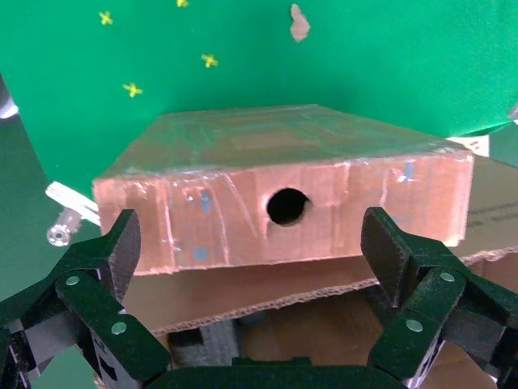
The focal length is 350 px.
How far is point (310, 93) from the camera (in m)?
0.36
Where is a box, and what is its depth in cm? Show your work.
Location: (249, 184)
Edges: (95, 199), (472, 167)
Size in pixels = √((472 - 95)² + (199 - 167)²) = 378 px
Real size ≈ 16.3 cm
Distance from the camera = focal length · real size / size in pixels = 350 · 16.3 / 378 = 15.1 cm
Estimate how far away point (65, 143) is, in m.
0.38
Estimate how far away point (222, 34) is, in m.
0.34
